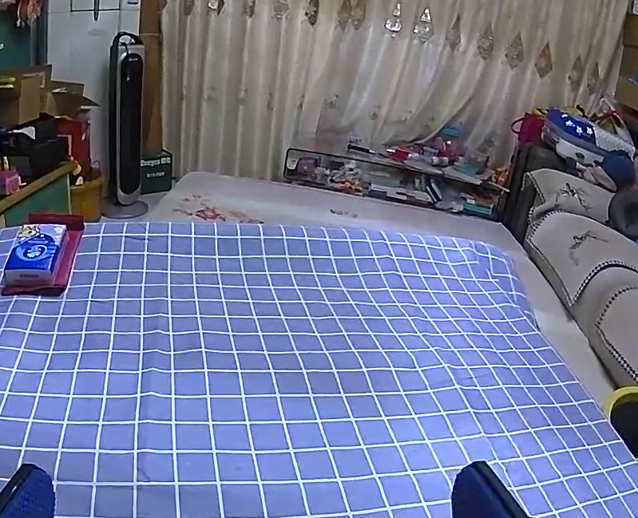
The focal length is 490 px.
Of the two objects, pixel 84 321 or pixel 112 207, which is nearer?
pixel 84 321

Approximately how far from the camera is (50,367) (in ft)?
1.084

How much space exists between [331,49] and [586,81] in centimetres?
160.4

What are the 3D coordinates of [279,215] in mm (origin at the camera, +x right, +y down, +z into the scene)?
(-174, -200, 2224)

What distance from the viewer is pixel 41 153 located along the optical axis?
1844 mm

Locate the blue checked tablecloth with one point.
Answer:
(252, 385)

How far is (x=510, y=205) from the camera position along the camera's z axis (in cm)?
263.1

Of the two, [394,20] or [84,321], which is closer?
[84,321]

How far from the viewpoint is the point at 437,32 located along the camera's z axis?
2.649 m

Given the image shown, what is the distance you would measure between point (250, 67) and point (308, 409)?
274.1 centimetres

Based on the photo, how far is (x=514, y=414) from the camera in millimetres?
376

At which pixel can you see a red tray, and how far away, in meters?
[69,252], 0.470 meters

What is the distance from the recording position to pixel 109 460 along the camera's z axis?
26.7cm

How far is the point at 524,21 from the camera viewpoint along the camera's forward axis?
8.363 ft

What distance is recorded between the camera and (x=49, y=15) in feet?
6.589

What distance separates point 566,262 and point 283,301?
5.615ft

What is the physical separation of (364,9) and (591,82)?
4.821 ft

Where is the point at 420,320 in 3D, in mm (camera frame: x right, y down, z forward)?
(102, 59, 486)

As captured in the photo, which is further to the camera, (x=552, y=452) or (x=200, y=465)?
(x=552, y=452)
